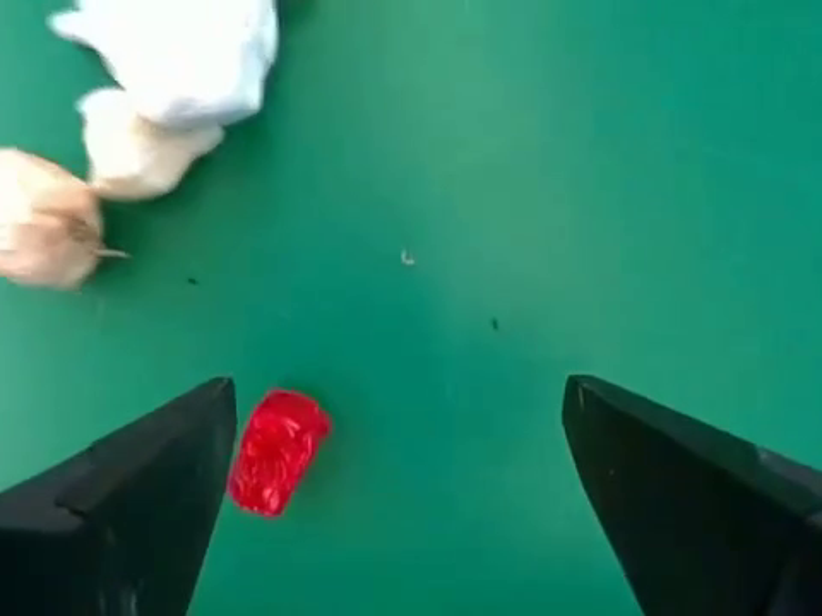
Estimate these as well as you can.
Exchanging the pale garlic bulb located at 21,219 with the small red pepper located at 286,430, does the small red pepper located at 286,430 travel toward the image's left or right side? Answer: left
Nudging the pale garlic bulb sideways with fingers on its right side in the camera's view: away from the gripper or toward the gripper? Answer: away from the gripper
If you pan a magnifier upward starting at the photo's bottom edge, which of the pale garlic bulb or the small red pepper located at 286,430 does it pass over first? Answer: the small red pepper
